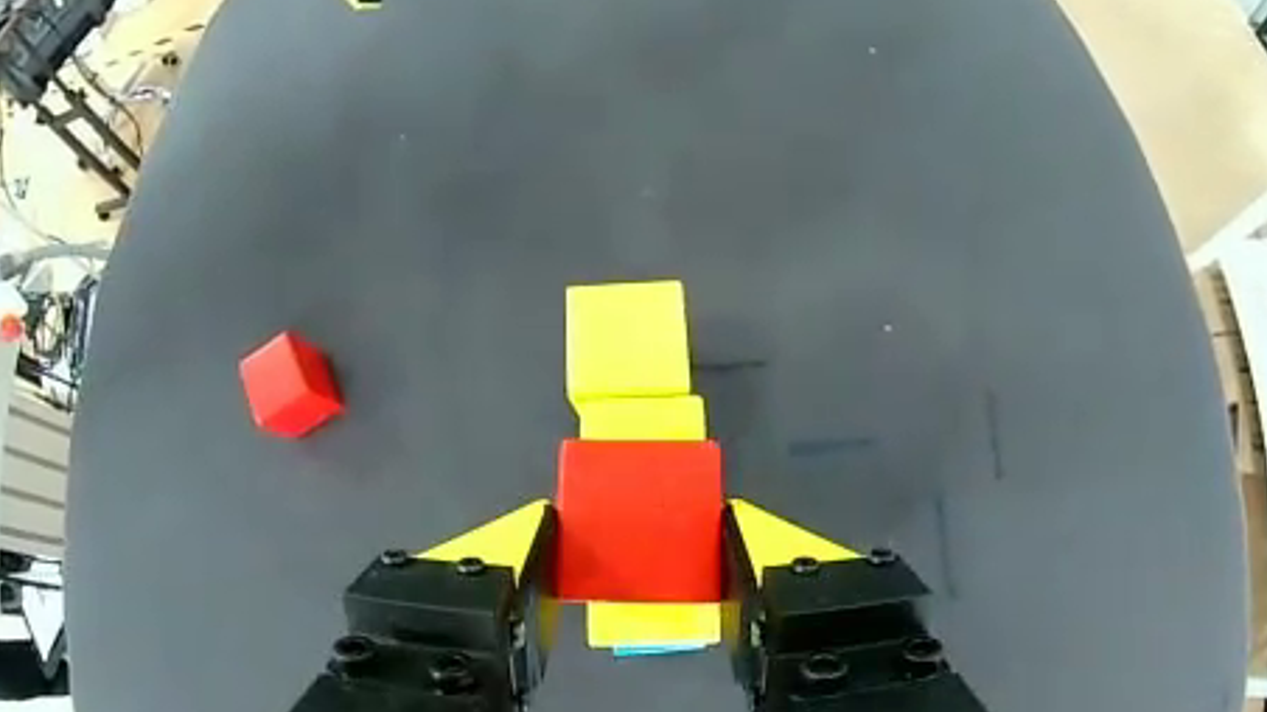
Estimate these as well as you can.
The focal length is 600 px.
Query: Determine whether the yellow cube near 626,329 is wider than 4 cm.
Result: No.
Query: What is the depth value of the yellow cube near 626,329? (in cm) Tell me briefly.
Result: Close to 14.9 cm.
